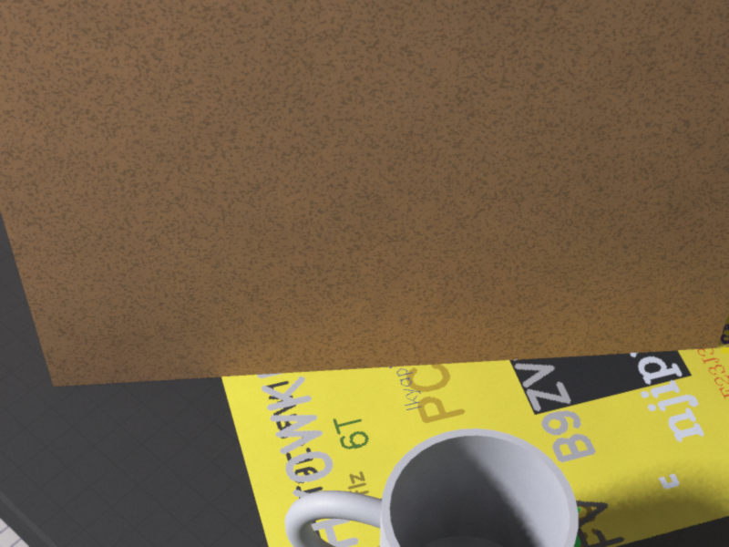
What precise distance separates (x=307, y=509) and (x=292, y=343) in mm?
114

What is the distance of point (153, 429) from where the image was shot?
1.839 feet

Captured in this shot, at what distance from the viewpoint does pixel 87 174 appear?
0.479m

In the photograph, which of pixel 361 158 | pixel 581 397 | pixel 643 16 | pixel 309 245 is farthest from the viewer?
pixel 581 397

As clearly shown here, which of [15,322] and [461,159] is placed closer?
[461,159]

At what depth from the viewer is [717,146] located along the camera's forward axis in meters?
0.493

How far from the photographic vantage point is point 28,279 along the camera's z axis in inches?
20.49

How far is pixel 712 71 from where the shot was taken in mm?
464

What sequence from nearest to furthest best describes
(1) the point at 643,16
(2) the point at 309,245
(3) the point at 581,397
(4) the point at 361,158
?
1. (1) the point at 643,16
2. (4) the point at 361,158
3. (2) the point at 309,245
4. (3) the point at 581,397

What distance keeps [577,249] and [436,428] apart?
3.93 inches

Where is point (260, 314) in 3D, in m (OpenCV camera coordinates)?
(-0.044, 0.018, 0.548)

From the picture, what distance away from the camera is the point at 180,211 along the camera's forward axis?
0.498 meters

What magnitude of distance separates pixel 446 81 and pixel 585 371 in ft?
0.593

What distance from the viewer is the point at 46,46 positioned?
43.3 centimetres

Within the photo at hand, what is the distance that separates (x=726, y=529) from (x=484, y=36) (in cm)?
23.1

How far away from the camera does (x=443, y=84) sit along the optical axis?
459mm

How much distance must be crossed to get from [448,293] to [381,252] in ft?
0.131

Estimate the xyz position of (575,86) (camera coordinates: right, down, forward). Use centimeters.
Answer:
(7.6, -6.7, 46.4)

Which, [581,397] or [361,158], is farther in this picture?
[581,397]

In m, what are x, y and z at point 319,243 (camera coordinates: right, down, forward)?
(-0.018, -0.012, 0.517)

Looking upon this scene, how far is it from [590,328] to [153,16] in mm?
248

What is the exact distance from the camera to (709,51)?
1.498 feet
